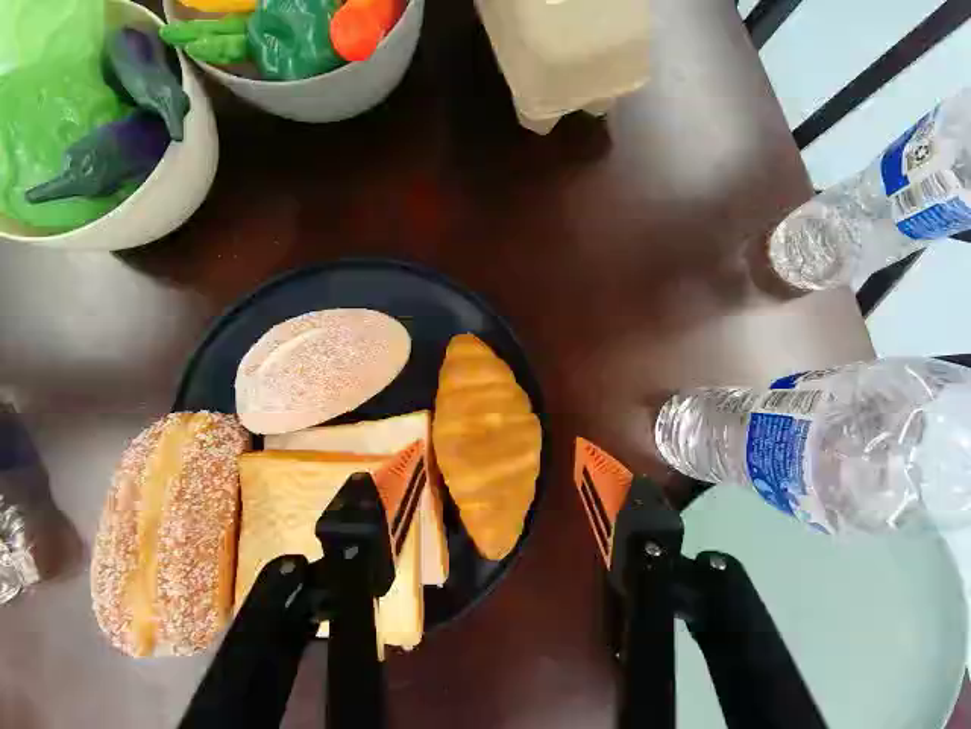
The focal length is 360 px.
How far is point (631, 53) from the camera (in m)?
0.222
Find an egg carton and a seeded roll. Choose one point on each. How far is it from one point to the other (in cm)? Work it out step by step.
Egg carton: at (569, 55), depth: about 21.2 cm
Seeded roll: at (322, 369), depth: about 20.5 cm
Gap in the image plane: about 23.6 cm
Depth gap = 21.2 - 20.5 = 0.7 cm
Straight-line distance = sqrt(gap in the image plane^2 + depth gap^2) = sqrt(23.6^2 + 0.7^2) = 23.6 cm
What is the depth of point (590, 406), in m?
0.261
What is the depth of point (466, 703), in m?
0.245
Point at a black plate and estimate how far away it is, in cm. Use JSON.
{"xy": [392, 281], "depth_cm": 25.3}
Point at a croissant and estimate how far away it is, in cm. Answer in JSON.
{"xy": [487, 445], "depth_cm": 21.1}
